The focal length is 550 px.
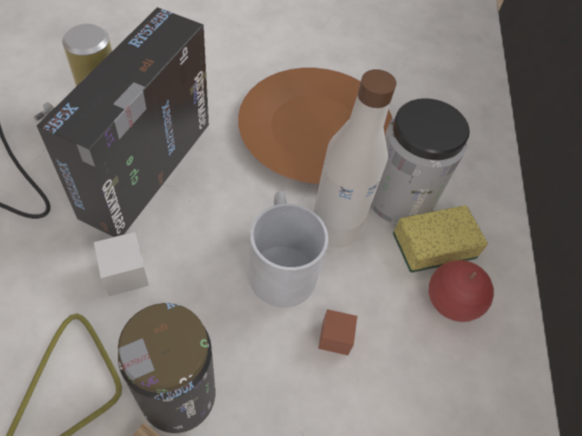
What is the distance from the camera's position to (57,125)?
49.9 centimetres

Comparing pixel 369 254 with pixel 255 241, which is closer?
pixel 255 241

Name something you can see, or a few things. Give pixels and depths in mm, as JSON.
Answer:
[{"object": "box", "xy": [130, 121], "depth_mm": 535}, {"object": "plate", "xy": [297, 118], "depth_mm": 747}, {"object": "jar", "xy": [419, 157], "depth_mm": 570}]

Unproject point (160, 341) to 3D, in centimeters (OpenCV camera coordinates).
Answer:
(-10.0, 9.5, 41.2)

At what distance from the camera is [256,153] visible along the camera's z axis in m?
0.693

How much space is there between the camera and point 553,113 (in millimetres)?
925

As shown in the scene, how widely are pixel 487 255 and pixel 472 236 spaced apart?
0.046m

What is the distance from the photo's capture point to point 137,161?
58.3cm

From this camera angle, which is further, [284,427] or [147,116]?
[147,116]

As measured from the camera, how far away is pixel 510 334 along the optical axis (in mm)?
605

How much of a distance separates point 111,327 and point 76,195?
147mm

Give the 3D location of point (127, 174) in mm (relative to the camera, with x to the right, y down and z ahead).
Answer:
(-175, -47, 575)

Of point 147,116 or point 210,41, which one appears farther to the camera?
point 210,41

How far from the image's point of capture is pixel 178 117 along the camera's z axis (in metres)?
0.634

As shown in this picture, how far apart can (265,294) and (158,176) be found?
199 millimetres

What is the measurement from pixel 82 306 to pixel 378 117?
0.364 m

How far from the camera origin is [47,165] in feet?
2.204

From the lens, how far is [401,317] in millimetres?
603
